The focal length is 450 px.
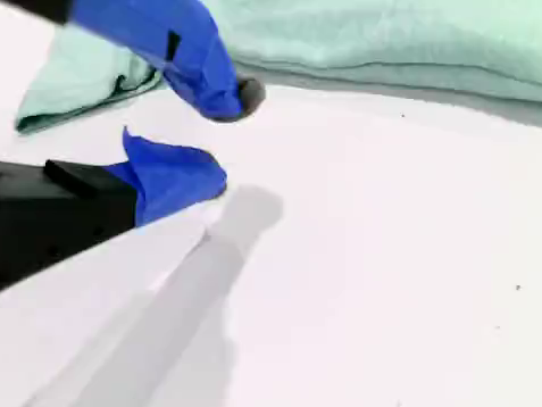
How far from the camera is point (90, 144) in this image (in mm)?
160

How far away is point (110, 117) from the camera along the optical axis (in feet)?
0.542

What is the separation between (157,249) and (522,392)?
0.283 feet

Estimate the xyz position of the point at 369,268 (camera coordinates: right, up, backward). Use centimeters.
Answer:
(2.0, -1.4, -9.5)

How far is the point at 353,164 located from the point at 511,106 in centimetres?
3.7

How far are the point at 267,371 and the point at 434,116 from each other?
71mm

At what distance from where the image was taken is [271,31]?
0.152m

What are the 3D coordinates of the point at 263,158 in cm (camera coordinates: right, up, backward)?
(-0.2, 1.2, -12.4)

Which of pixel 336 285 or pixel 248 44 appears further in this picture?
pixel 248 44

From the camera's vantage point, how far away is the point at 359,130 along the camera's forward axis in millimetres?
116

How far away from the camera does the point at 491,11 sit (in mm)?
117

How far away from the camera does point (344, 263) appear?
0.097 meters

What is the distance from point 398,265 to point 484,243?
0.054 feet

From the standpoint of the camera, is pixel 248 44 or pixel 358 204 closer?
pixel 358 204

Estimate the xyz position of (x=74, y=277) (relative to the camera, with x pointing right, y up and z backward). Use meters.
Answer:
(-0.057, -0.022, -0.125)

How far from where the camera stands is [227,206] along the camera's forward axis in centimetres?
11.9

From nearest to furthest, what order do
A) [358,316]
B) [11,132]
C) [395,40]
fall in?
[358,316], [395,40], [11,132]

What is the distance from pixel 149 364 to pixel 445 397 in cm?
6.3

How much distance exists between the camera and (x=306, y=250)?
10.3 cm

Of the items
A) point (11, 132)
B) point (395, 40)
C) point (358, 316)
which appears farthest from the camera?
point (11, 132)

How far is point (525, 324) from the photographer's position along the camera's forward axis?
80mm

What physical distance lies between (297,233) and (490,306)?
0.042 m

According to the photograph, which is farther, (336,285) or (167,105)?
(167,105)
